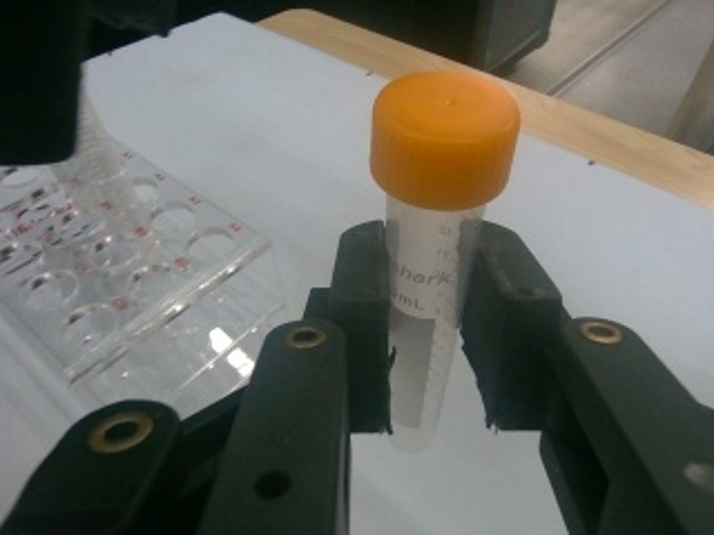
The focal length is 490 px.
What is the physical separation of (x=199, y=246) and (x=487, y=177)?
0.142 m

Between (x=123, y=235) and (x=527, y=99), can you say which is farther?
(x=527, y=99)

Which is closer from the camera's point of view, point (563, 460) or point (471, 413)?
point (563, 460)

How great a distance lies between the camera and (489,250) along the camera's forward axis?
0.271ft

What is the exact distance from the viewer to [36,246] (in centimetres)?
18.7

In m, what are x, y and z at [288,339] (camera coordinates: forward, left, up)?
(0.071, 0.010, -0.010)

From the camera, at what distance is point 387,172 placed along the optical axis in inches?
2.51

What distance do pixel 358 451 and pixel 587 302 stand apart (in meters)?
0.140

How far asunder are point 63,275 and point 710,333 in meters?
0.285

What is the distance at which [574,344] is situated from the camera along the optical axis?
0.068 m

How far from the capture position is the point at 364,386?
7.8cm

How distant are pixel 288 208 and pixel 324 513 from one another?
26.3cm

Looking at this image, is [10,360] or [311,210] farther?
[311,210]

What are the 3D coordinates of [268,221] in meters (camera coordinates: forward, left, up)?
(0.291, 0.051, 0.027)

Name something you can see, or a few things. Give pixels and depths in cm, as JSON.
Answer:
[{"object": "tube", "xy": [431, 277], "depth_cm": 7.5}]

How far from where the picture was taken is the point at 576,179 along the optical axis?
31.1 centimetres

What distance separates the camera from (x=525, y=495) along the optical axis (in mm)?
183

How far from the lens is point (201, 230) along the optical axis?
18.8 centimetres
